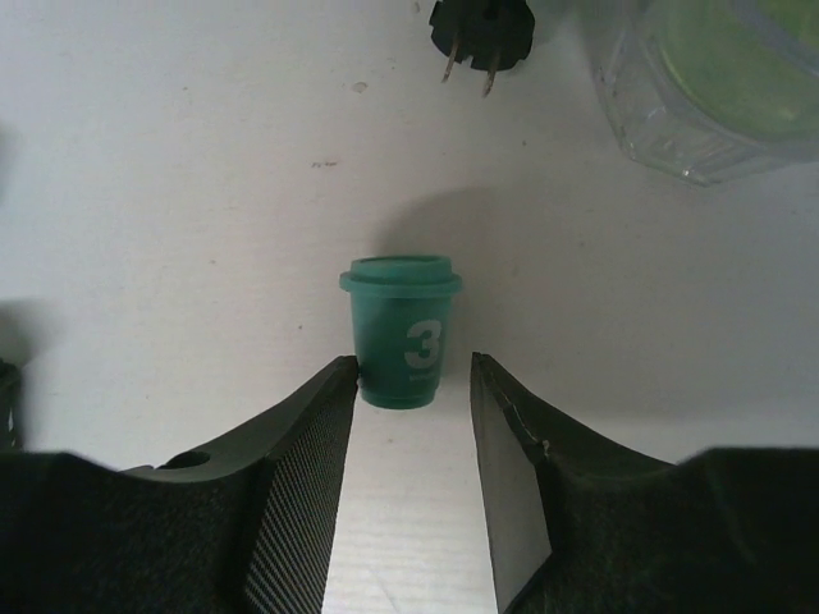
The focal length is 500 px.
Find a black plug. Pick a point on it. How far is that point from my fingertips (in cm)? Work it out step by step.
Where the fingertips would meet: pixel (394, 371), depth ≈ 14.9 cm
Black plug: pixel (480, 26), depth ≈ 13.9 cm
Forward = object depth - fingertip depth = 13.9 - 14.9 = -1.0 cm
Right of the fingertips ≈ 2.4 cm
Down from the fingertips ≈ -9.7 cm
Distance = √(forward² + right² + down²) = √((-1.0)² + 2.4² + (-9.7)²) = 10.0 cm
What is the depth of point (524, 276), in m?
0.162
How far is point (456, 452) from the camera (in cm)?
16.8
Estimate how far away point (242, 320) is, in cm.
17.6
